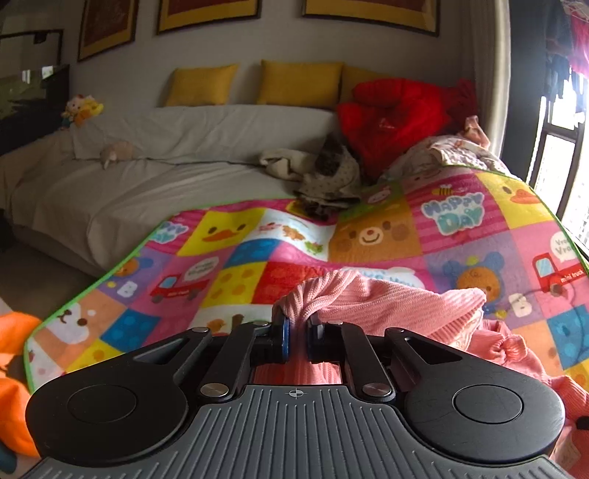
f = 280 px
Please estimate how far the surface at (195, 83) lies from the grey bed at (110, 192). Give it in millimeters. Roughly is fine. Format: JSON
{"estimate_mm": 733}

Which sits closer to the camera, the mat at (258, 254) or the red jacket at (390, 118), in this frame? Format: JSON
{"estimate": "mat"}

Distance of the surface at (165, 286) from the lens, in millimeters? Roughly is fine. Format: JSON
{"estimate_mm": 523}

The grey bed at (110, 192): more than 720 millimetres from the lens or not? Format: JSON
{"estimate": true}

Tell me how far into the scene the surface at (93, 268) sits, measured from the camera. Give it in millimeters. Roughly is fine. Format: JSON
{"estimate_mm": 871}

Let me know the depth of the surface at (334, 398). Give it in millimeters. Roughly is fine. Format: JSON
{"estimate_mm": 58}

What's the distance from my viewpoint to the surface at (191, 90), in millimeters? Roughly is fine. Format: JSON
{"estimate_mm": 1213}

